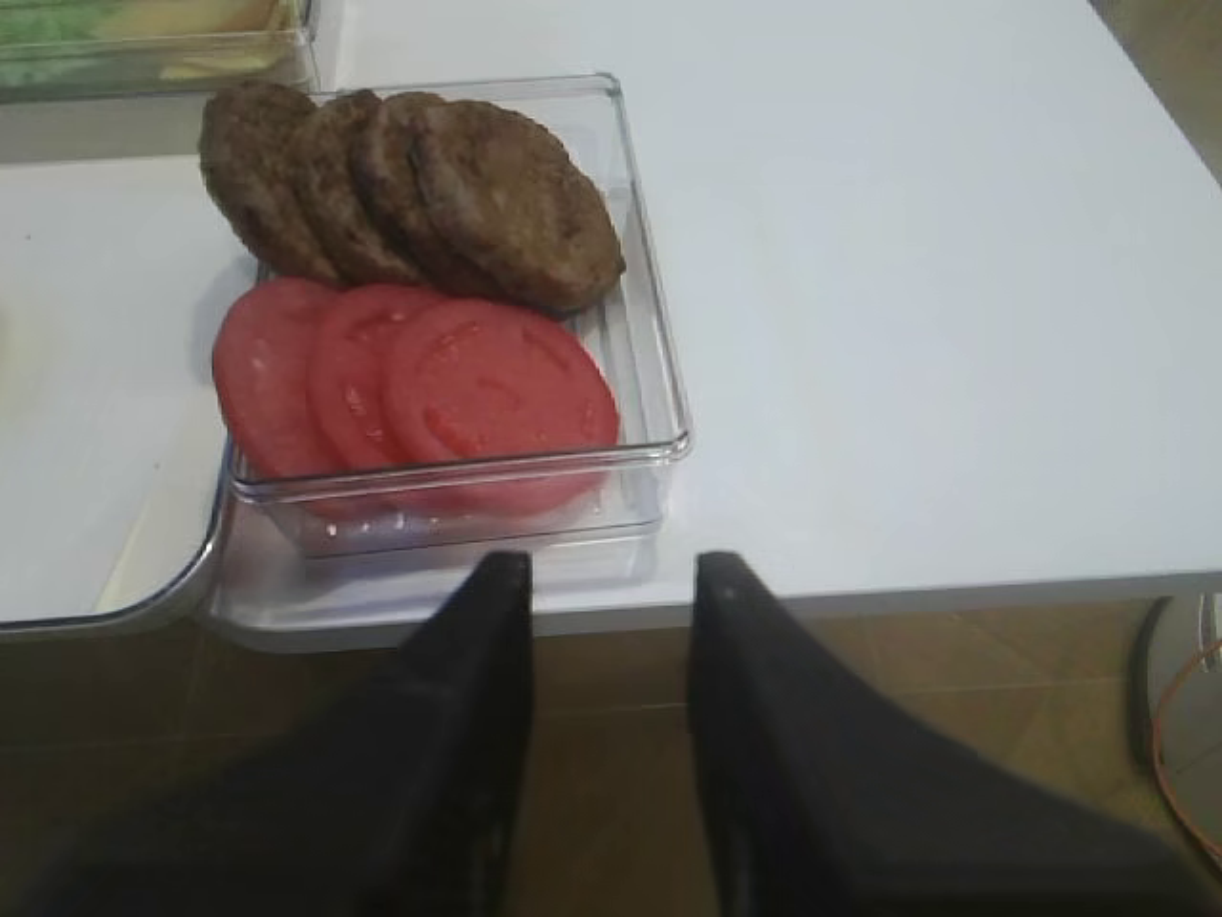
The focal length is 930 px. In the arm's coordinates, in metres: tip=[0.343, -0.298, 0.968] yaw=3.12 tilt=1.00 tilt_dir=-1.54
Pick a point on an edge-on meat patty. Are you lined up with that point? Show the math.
Edge-on meat patty: pixel (363, 253)
Where the gripper would land if lowered vertically: (649, 865)
Gap right in the image ≈ -0.091 m
Gap up in the image ≈ 0.181 m
Image right, in the arm's axes = (cos(yaw), sin(yaw)) = (cos(3.12), sin(3.12)) = (-1.000, 0.022)
Image up, in the arm's axes = (-sin(yaw), cos(yaw)) = (-0.022, -1.000)
Move = gap right × image right + gap up × image up = -0.091 × (-1.000, 0.022) + 0.181 × (-0.022, -1.000) = (0.087, -0.183) m
New position = tip + move = (0.343, -0.298) + (0.087, -0.183) = (0.430, -0.481) m
Distance to move = √(0.087² + (-0.183)²) = 0.203 m
Lined up (within 0.02 m)? 0.203 ≥ 0.02, so no
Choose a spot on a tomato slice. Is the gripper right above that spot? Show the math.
Tomato slice: pixel (358, 329)
Where the gripper would land if lowered vertically: (649, 865)
Gap right in the image ≈ -0.089 m
Gap up in the image ≈ 0.151 m
Image right, in the arm's axes = (cos(yaw), sin(yaw)) = (cos(3.12), sin(3.12)) = (-1.000, 0.022)
Image up, in the arm's axes = (-sin(yaw), cos(yaw)) = (-0.022, -1.000)
Move = gap right × image right + gap up × image up = -0.089 × (-1.000, 0.022) + 0.151 × (-0.022, -1.000) = (0.086, -0.153) m
New position = tip + move = (0.343, -0.298) + (0.086, -0.153) = (0.429, -0.451) m
Distance to move = √(0.086² + (-0.153)²) = 0.176 m
Lined up (within 0.02 m)? 0.176 ≥ 0.02, so no
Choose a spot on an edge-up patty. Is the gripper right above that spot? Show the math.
Edge-up patty: pixel (384, 170)
Where the gripper would land if lowered vertically: (649, 865)
Gap right in the image ≈ -0.085 m
Gap up in the image ≈ 0.208 m
Image right, in the arm's axes = (cos(yaw), sin(yaw)) = (cos(3.12), sin(3.12)) = (-1.000, 0.022)
Image up, in the arm's axes = (-sin(yaw), cos(yaw)) = (-0.022, -1.000)
Move = gap right × image right + gap up × image up = -0.085 × (-1.000, 0.022) + 0.208 × (-0.022, -1.000) = (0.080, -0.210) m
New position = tip + move = (0.343, -0.298) + (0.080, -0.210) = (0.423, -0.508) m
Distance to move = √(0.080² + (-0.210)²) = 0.225 m
Lined up (within 0.02 m)? 0.225 ≥ 0.02, so no
